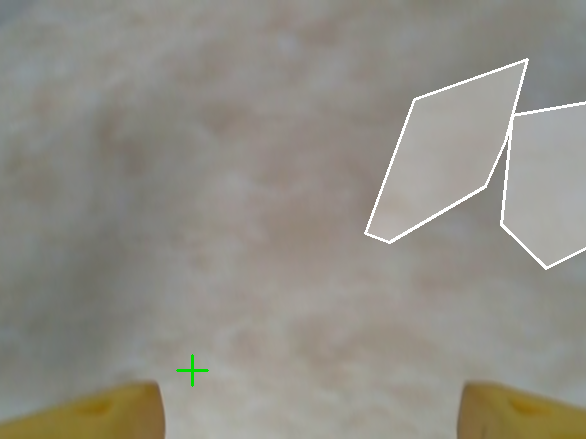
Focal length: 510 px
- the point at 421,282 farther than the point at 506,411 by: 170 mm
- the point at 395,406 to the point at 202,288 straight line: 142 mm
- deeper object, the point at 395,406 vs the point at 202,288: the point at 202,288
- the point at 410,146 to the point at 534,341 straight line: 115 mm
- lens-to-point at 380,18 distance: 304 mm
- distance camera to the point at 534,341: 212 mm
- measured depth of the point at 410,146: 269 mm
